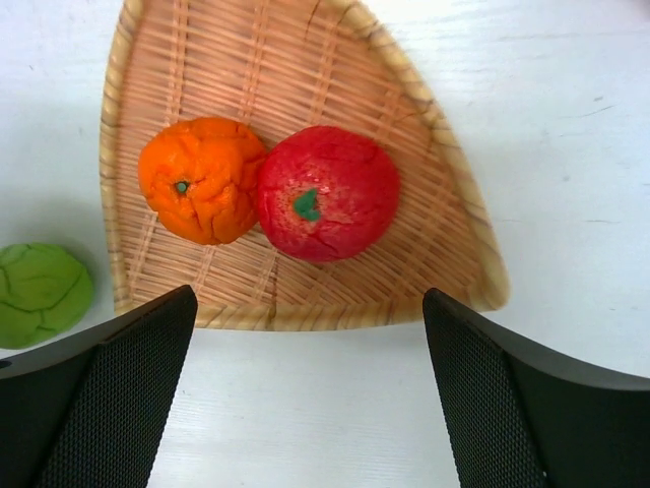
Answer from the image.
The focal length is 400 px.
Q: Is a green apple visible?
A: Yep
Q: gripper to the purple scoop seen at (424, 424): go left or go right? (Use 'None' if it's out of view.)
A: None
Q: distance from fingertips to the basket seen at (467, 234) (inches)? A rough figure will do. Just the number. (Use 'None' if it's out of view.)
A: 3
